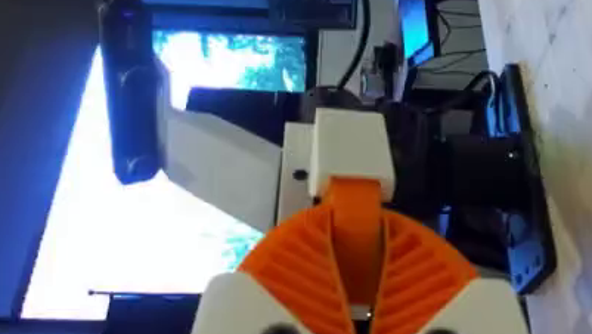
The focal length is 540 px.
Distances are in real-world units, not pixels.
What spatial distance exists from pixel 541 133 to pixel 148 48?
29.3 cm

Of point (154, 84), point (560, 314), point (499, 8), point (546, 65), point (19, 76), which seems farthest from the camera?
point (19, 76)

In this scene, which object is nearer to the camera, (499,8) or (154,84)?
(154,84)

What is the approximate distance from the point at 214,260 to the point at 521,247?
2.24 meters

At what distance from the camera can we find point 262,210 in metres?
0.33

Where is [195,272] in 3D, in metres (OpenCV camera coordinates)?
(-0.457, 0.488, 2.517)

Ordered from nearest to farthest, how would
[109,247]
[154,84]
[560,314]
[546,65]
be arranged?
[154,84] → [560,314] → [546,65] → [109,247]

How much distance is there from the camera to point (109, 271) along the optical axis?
8.140 feet

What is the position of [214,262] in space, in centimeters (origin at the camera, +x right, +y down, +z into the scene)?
(-37.4, 44.6, 254.4)

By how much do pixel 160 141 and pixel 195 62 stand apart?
269.6 cm

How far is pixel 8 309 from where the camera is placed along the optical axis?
230.0cm

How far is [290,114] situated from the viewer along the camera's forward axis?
1.182 feet

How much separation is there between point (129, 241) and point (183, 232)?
0.796 ft

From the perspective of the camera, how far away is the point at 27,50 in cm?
284.1

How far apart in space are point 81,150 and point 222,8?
97.8cm

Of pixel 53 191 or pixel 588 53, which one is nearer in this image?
pixel 588 53

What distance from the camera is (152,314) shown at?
1921 millimetres

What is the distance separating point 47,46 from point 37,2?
27.7cm

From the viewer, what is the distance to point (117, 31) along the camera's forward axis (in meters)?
0.31

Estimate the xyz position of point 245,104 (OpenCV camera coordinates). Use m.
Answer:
(-0.033, -0.041, 0.364)

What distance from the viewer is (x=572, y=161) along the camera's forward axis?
355 mm

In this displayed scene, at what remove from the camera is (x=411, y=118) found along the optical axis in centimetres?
40.1

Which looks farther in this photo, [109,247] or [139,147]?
[109,247]
